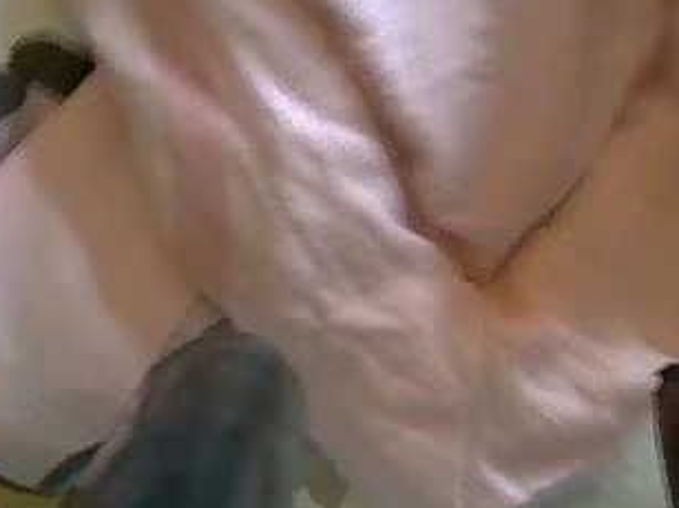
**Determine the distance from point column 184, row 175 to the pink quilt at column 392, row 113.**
39 mm.

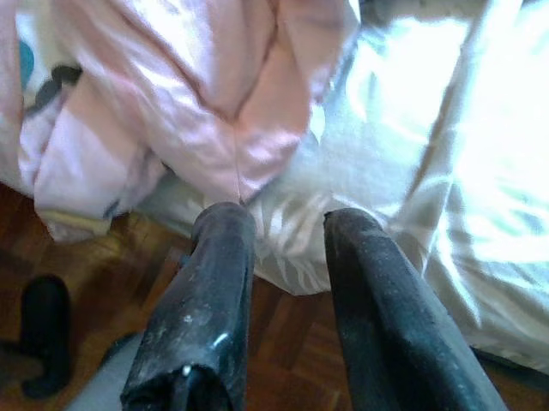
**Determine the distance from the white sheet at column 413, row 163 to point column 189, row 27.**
176 mm.

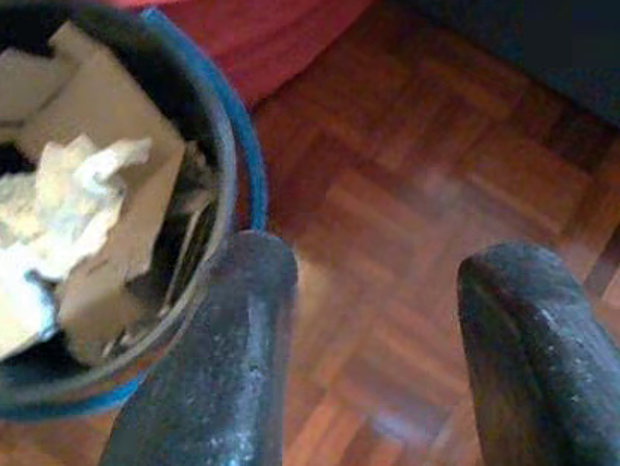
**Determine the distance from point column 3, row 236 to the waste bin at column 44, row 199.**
54 mm.

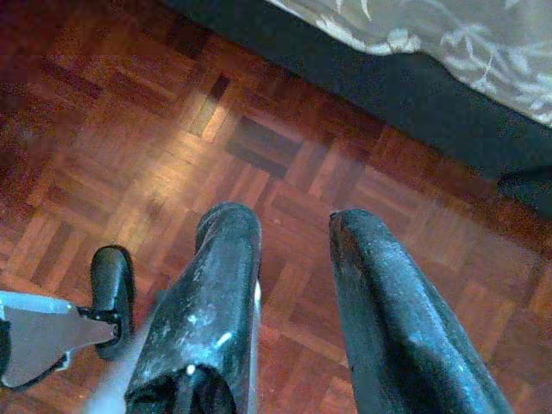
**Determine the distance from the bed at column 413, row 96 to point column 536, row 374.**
650 mm.

